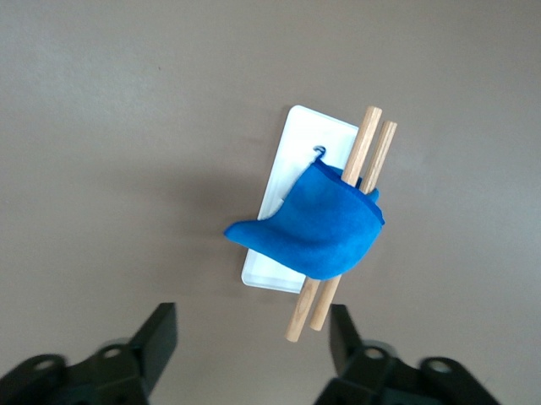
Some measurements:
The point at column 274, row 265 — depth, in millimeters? 446 millimeters.
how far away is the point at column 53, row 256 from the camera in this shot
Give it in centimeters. 36.3 centimeters.
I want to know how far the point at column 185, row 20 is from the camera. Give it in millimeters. 358 millimeters.
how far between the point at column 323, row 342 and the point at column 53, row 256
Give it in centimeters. 38.2 centimeters.
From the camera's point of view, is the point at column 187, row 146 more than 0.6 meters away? No.
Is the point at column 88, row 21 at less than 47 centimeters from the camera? Yes.
